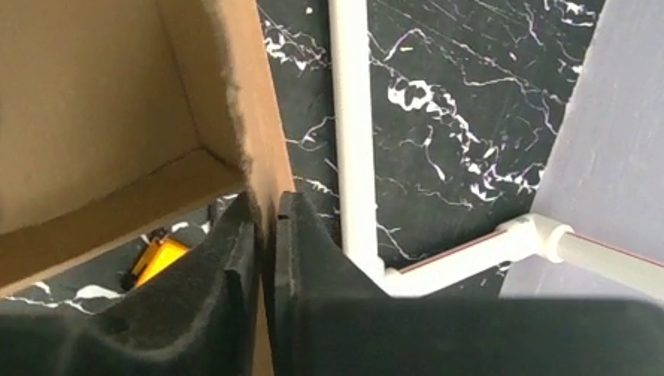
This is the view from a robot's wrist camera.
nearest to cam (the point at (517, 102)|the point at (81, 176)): The point at (81, 176)
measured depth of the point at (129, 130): 37cm
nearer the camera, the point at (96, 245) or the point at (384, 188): The point at (96, 245)
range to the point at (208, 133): 38cm
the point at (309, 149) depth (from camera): 46cm
